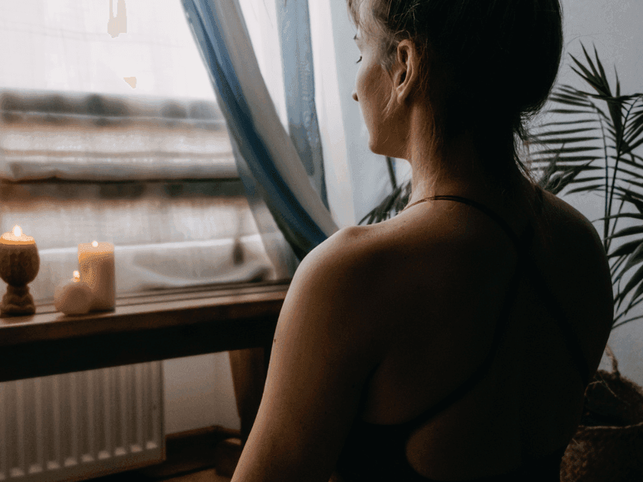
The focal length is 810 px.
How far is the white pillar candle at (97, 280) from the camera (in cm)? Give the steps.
Edges: (95, 242), (99, 311)
Actual size ≈ 14.3 cm
Size in pixels = √((99 − 95)² + (311 − 242)²) = 69 px
Distance = focal length × actual size / size in pixels = 810 × 14.3 / 69 = 167.9 cm
